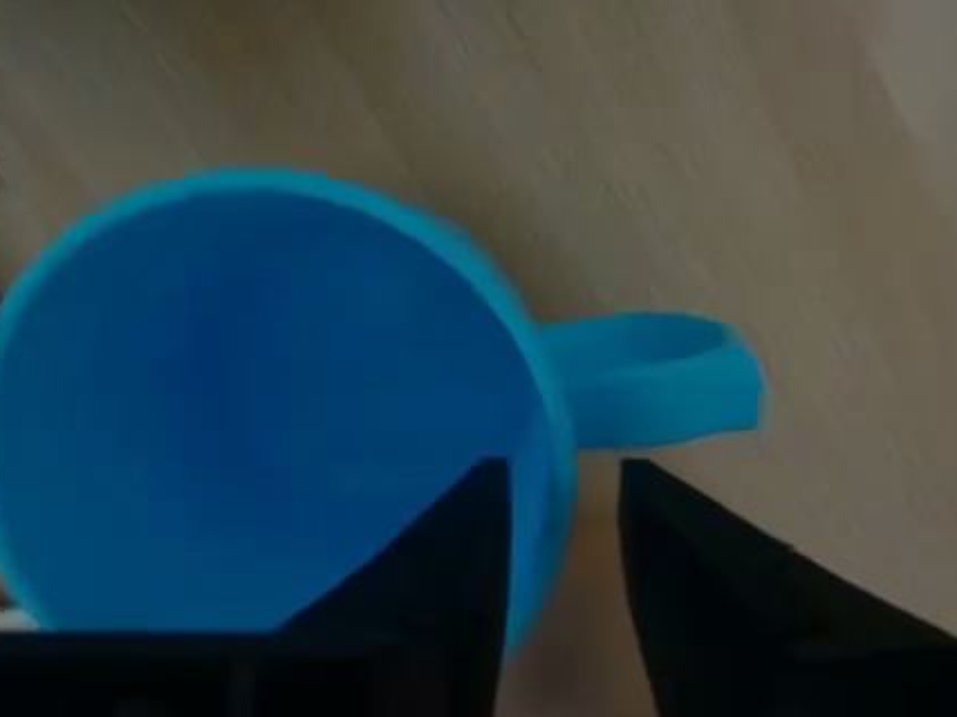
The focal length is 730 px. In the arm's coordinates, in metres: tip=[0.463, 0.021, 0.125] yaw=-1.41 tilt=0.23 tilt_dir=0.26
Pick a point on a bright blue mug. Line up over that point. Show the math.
Bright blue mug: pixel (258, 402)
Going straight down, the gripper lands at: (578, 499)
Offset right in the picture ≈ -0.060 m
Offset up in the picture ≈ 0.010 m
Picture right, in the arm's axes = (cos(yaw), sin(yaw)) = (cos(-1.41), sin(-1.41)) = (0.160, -0.987)
Picture up, in the arm's axes = (-sin(yaw), cos(yaw)) = (0.987, 0.160)
Move = offset right · picture right + offset up · picture up = -0.060 · (0.160, -0.987) + 0.010 · (0.987, 0.160) = (0.000, 0.061) m
New position = tip + move = (0.463, 0.021) + (0.000, 0.061) = (0.463, 0.082) m
Distance to move = √(0.000² + 0.061²) = 0.061 m
Lined up before moving (within 0.02 m)? 0.061 ≥ 0.02, so no
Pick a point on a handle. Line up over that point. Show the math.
Handle: pixel (653, 379)
Going straight down, the gripper lands at: (578, 499)
Offset right in the picture ≈ 0.011 m
Offset up in the picture ≈ 0.018 m
Picture right, in the arm's axes = (cos(yaw), sin(yaw)) = (cos(-1.41), sin(-1.41)) = (0.160, -0.987)
Picture up, in the arm's axes = (-sin(yaw), cos(yaw)) = (0.987, 0.160)
Move = offset right · picture right + offset up · picture up = 0.011 · (0.160, -0.987) + 0.018 · (0.987, 0.160) = (0.020, -0.008) m
New position = tip + move = (0.463, 0.021) + (0.020, -0.008) = (0.483, 0.013) m
Distance to move = √(0.020² + (-0.008)²) = 0.022 m
Lined up before moving (within 0.02 m)? 0.022 ≥ 0.02, so no
